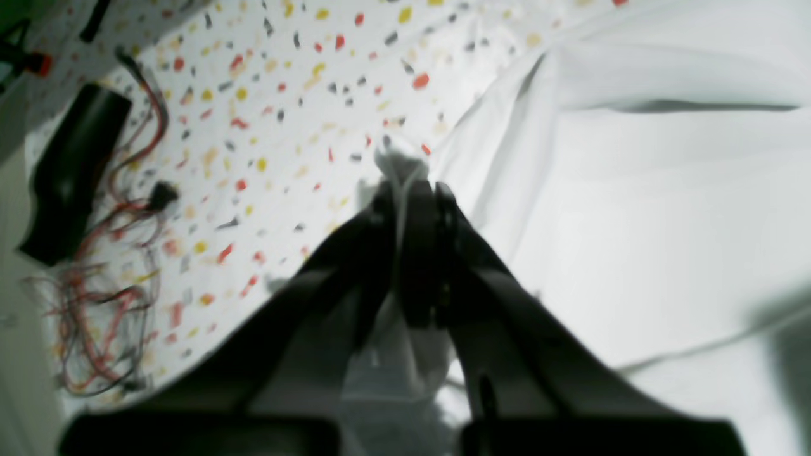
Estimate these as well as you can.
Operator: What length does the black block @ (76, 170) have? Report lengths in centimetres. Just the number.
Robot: 18.4
